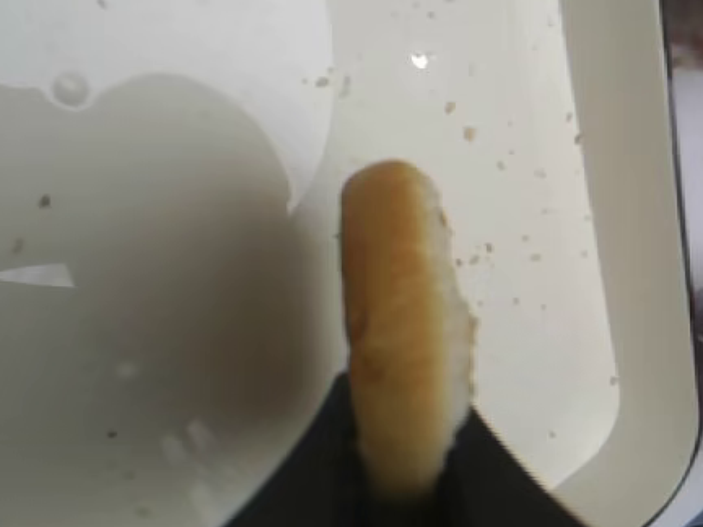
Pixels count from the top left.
Could you estimate how far the spot at (117, 339) is from the camera? A rough figure will do. Spell it out. -> six inches
How far does the spot at (326, 54) lie from the point of view of this shot? A rough figure will do. Spell it out. -> seven inches
Could you tell me how far apart the spot at (117, 339) and the spot at (363, 41) really are? A rough figure will do. Spell it out. -> three inches
Estimate the real-world distance between the spot at (378, 39) and the spot at (173, 355). A rough figure will do. Spell it out. -> three inches
please estimate depth for the spot at (173, 355)
A rough figure will do. Spell it out. -> seven inches
is the spot at (306, 366) closer than 14 inches to the camera
Answer yes or no. -> yes
What is the direct line distance between the spot at (306, 366) and the spot at (326, 54)? A rough figure will do. Spell it out. -> three inches
